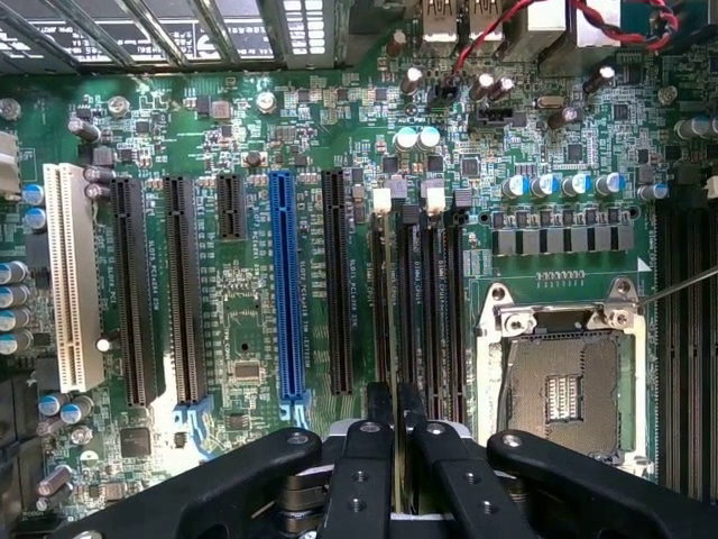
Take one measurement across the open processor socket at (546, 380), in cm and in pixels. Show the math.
Physical size: about 7.7 cm
Endpoints: (477, 383), (645, 376)
Apparent size = sqrt((645 - 477)^2 + (383 - 376)^2) = 168 px
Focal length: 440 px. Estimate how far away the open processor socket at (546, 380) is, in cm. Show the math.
Depth = focal length * physical size / apparent size = 440 * 7.7 / 168 = 20.2 cm
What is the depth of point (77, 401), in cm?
17.6
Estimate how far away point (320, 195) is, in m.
0.18
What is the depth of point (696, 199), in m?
0.18
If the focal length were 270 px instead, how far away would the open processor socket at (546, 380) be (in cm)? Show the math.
Depth = focal length * physical size / apparent size = 270 * 7.7 / 168 = 12.4 cm
